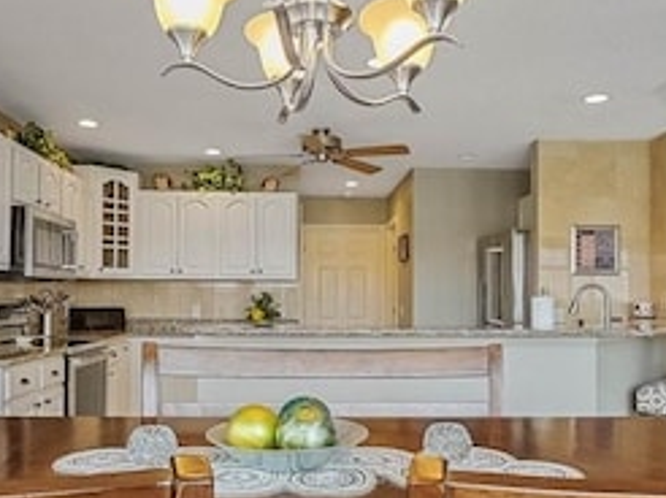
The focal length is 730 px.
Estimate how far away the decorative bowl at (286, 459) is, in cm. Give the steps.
Endpoints: (206, 442), (369, 437)
True size ≈ 27.9 cm
Size in the image = sqrt((369 - 206)^2 + (442 - 437)^2) = 163 px
Depth = focal length * true size / size in the image = 730 * 27.9 / 163 = 125.0 cm
